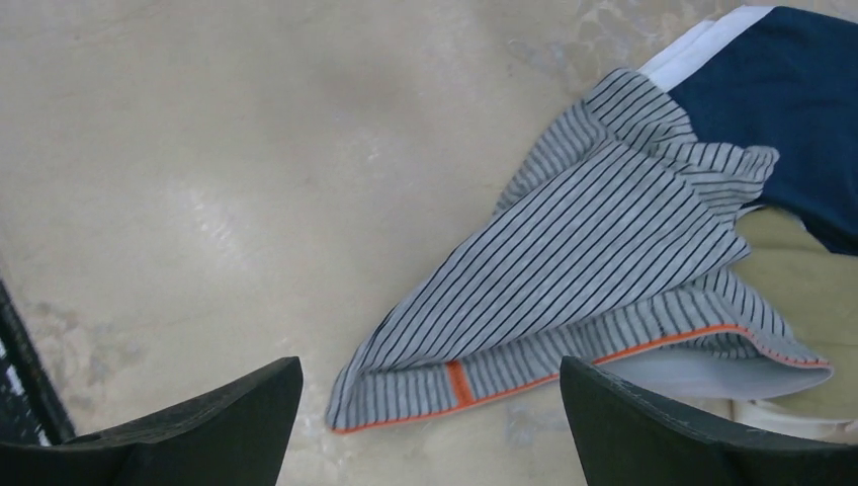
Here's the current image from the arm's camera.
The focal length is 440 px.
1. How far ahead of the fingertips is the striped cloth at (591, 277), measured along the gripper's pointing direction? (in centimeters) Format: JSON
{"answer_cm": 8.6}
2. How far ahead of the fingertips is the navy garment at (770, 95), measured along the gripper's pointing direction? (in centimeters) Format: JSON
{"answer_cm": 19.5}
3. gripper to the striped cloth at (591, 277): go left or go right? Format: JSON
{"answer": "right"}
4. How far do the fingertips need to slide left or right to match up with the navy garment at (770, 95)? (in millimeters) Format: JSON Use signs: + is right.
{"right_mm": 226}
